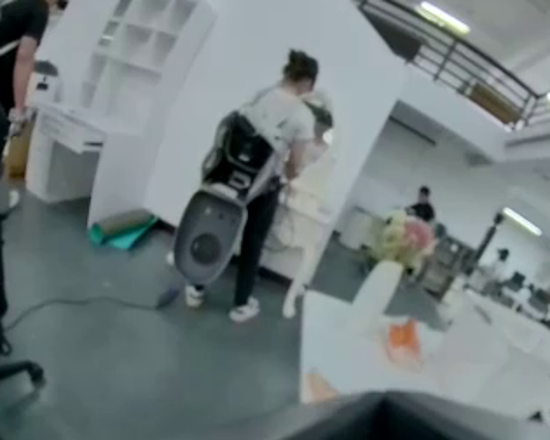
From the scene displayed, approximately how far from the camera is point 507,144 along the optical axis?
2.681 meters

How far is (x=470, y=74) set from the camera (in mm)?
2885

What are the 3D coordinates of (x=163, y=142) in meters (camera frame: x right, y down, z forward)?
(-0.991, -0.673, 2.416)

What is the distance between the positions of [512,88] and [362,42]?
9.459ft

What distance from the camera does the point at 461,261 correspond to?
12.431 ft

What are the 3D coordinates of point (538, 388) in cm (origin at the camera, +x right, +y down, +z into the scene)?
(50.3, 34.2, 27.7)

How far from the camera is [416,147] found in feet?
12.718

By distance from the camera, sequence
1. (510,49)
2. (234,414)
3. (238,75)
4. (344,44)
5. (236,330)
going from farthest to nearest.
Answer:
(510,49)
(238,75)
(344,44)
(236,330)
(234,414)

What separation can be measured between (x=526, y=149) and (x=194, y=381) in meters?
3.960

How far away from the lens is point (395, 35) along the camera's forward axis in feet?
10.408

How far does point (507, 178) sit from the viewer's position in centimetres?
353.0

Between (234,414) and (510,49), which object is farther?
(510,49)

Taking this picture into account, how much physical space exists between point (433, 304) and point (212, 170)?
3.424 metres

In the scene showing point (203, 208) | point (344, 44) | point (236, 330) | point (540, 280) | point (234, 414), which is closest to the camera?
point (234, 414)

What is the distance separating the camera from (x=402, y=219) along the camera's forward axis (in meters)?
0.539

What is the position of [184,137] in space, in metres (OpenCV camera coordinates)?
(-0.789, -0.699, 2.365)

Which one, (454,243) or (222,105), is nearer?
(222,105)

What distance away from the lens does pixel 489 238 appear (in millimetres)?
3639

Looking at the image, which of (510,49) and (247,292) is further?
(510,49)

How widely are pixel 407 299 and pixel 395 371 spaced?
9.919ft

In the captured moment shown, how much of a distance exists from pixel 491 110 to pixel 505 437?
4.405 m

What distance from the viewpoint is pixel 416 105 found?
3.003m

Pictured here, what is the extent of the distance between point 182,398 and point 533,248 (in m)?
5.603
